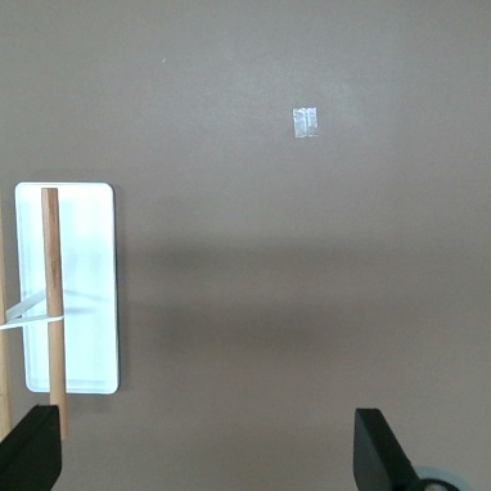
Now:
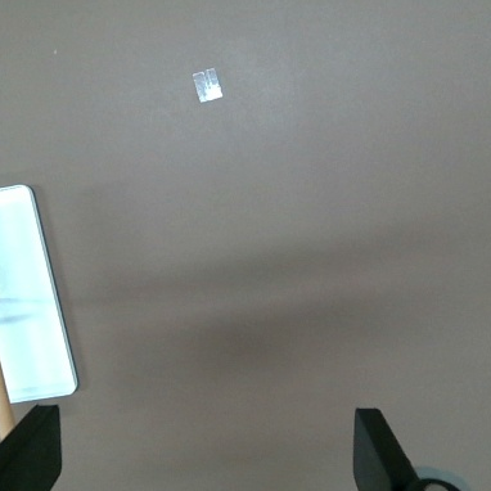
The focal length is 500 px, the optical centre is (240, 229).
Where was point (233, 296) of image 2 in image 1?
[288, 326]
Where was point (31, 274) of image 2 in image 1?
[96, 270]
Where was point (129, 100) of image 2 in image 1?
[226, 122]
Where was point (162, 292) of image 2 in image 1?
[220, 310]
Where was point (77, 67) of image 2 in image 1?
[182, 80]
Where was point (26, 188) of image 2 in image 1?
[108, 187]
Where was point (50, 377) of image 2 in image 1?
[96, 373]
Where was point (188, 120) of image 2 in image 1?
[279, 151]
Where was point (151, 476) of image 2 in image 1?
[172, 482]
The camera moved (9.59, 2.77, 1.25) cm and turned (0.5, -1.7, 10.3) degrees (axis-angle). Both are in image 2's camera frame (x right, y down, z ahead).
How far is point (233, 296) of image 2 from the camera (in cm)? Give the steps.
Same point in image 1: (288, 326)
Lens distortion: small
With the camera's turn undone = (288, 326) rotated by (-0.5, 1.7, -10.3) degrees = (320, 319)
Disparity in x = 320 − 233 = 87 px
Pixels from centre = 320 − 240 = 80 px
Depth = (focal length × move right − pixels from centre × move ahead) / disparity = (500 × 9.59 − 80 × 1.25) / 87 = (4795 − 100) / 87 = 4695 / 87 = 54.0 cm
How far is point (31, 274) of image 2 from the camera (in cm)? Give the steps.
Same point in image 1: (96, 270)
Lens distortion: small
With the camera's turn undone = (96, 270) rotated by (-0.5, 1.7, -10.3) degrees = (122, 298)
Disparity in x = 122 − 31 = 91 px
Pixels from centre = 122 − 240 = -118 px
Depth = (focal length × move right − pixels from centre × move ahead) / disparity = (500 × 9.59 − (-118) × 1.25) / 91 = (4795 − (-147.5)) / 91 = 4942.5 / 91 = 54.3 cm
